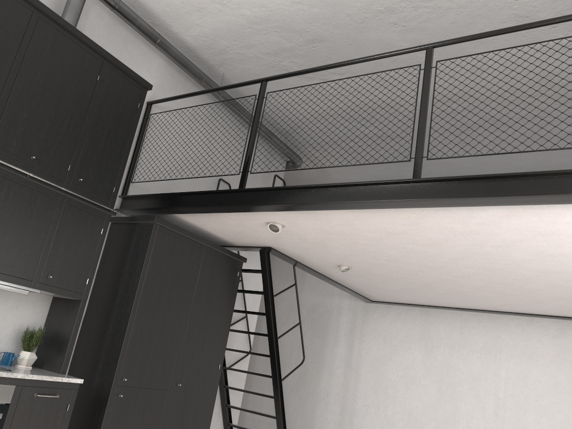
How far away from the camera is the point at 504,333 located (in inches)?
254

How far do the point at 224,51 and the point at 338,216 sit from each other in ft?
8.65

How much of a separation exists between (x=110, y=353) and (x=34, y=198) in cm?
142

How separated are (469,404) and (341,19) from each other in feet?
16.3

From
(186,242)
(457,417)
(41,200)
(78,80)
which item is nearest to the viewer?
(41,200)

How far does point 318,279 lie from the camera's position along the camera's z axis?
321 inches

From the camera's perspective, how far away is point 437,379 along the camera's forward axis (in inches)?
263

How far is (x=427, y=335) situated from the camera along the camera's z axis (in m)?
6.94

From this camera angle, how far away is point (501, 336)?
6444mm

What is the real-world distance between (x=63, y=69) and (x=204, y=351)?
2857 millimetres

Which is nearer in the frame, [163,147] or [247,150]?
[247,150]

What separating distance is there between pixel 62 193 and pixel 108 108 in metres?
0.87

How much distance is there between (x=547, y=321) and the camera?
623 centimetres

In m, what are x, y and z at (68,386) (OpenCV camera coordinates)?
(-1.62, 1.25, 3.69)

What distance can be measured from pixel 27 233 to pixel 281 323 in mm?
5212

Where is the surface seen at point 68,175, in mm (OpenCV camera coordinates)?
(-1722, -342, 3931)

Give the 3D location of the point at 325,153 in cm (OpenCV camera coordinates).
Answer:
(59, -98, 746)

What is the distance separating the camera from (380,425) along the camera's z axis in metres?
6.86

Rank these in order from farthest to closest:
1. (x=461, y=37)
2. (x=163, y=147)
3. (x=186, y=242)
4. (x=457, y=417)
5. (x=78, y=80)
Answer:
(x=457, y=417) > (x=163, y=147) > (x=186, y=242) > (x=78, y=80) > (x=461, y=37)

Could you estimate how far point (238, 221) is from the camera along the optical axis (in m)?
4.44

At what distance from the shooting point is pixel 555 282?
4.57m

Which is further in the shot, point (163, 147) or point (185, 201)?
point (163, 147)

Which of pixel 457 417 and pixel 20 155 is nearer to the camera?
pixel 20 155
